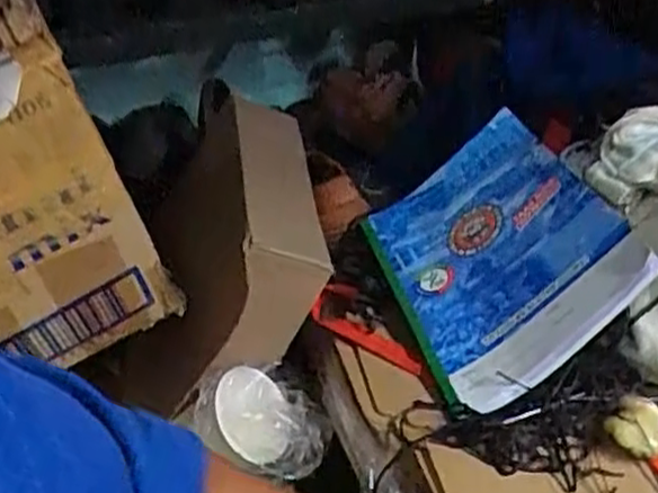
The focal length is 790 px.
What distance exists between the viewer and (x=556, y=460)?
1.538 ft

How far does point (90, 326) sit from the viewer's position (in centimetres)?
53.4

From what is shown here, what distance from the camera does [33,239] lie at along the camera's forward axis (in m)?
0.475

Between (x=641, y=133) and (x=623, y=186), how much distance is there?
0.133 ft

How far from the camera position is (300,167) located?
28.78 inches

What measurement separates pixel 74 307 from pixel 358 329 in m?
0.209

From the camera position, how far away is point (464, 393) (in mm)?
512

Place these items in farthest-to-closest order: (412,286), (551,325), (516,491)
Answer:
(412,286) > (551,325) > (516,491)

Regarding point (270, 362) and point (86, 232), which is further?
point (270, 362)

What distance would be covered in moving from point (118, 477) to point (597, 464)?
0.971 ft

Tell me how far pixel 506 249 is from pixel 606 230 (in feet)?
0.266

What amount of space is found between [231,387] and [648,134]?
1.159 feet

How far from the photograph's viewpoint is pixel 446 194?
64.5 centimetres

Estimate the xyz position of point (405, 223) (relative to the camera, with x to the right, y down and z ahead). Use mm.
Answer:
(65, -20, 677)

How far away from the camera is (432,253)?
632 millimetres

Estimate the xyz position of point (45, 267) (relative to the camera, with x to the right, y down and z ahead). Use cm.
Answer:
(-17.1, 1.3, 49.0)

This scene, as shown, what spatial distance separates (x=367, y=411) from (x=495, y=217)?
18.2cm

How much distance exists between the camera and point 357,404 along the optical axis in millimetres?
551

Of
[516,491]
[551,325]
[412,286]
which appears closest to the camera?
[516,491]

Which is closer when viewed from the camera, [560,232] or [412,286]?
[560,232]

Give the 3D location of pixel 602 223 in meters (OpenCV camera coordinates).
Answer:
(0.182, -0.015, 0.520)

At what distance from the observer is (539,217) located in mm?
565

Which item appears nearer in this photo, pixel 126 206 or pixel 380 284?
pixel 126 206
